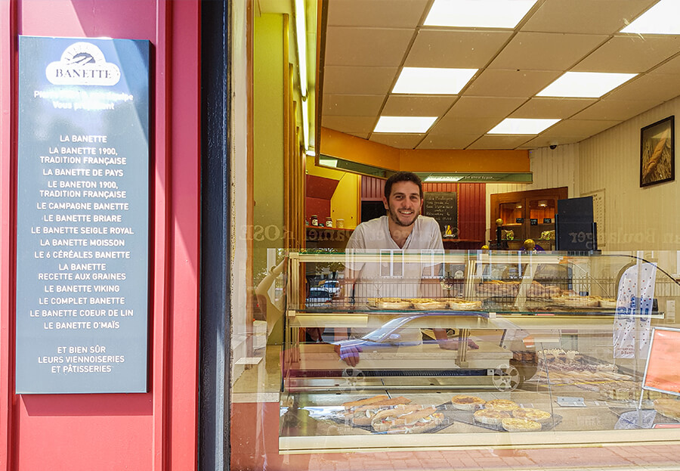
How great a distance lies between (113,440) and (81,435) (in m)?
0.09

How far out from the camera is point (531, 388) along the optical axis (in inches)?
80.0

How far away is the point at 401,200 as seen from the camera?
2.59 m

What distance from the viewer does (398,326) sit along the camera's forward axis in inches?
86.1

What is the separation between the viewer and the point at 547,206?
2.69 metres

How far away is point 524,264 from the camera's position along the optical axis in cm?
245

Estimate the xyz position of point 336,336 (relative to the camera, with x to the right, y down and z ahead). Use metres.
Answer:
(-0.02, 0.48, 2.12)

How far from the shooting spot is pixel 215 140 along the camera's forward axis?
4.39 feet

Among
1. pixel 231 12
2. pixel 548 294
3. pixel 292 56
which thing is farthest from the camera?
pixel 548 294

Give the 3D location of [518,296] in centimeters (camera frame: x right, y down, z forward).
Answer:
(95, 33, 237)

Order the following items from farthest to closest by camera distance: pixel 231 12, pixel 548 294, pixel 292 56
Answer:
1. pixel 548 294
2. pixel 292 56
3. pixel 231 12

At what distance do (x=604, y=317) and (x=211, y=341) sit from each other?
1.96 m

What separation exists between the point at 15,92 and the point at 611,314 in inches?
104

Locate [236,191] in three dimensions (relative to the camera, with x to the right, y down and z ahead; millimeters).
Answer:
(-321, -136, 1378)

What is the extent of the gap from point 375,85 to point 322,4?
2.33 feet

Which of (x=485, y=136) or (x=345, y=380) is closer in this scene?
(x=345, y=380)

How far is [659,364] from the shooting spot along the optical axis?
1897 millimetres

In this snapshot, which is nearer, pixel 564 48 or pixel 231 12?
pixel 231 12

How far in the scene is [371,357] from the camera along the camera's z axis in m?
2.14

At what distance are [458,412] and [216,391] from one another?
984mm

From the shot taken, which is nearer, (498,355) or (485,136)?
(498,355)

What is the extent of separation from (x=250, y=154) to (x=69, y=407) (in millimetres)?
915

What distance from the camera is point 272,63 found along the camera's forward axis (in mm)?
1715
